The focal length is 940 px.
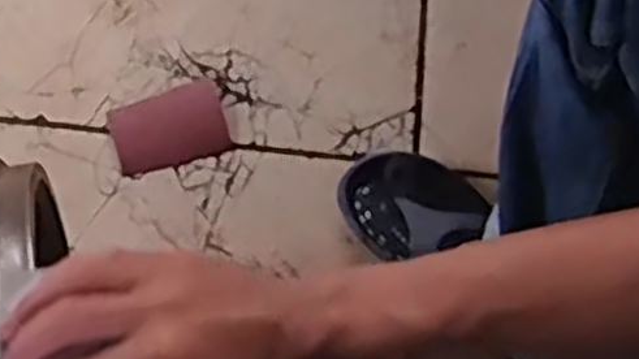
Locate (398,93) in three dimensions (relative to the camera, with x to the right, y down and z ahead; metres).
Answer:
(0.072, -0.079, 0.865)

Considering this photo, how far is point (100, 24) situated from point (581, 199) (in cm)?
48.7

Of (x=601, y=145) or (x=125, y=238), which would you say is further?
(x=125, y=238)

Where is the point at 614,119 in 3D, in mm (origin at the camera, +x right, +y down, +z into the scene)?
(152, -31, 501)

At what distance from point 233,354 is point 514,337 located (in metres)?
0.127

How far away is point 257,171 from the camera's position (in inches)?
32.82

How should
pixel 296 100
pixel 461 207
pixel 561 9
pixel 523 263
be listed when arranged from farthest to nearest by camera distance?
pixel 296 100 > pixel 461 207 > pixel 561 9 > pixel 523 263

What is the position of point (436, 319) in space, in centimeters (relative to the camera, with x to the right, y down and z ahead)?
(5.3, 6.3, 42.7)

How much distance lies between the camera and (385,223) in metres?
0.775

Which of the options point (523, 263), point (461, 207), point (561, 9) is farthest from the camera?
point (461, 207)

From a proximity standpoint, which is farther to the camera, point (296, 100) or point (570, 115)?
point (296, 100)

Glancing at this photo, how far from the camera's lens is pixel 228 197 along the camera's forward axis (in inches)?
32.35

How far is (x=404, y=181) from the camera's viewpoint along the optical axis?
79.5 centimetres

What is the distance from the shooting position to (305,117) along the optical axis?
2.800ft

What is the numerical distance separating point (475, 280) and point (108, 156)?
47.2 centimetres

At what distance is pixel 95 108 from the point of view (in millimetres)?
829

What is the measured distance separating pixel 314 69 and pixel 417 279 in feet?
1.485

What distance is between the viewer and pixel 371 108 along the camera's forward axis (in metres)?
0.859

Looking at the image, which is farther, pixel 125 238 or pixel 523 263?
pixel 125 238

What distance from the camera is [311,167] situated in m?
0.840

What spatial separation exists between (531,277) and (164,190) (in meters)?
0.457

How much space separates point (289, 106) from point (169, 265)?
0.434 meters

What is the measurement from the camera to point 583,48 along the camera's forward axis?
0.481 metres
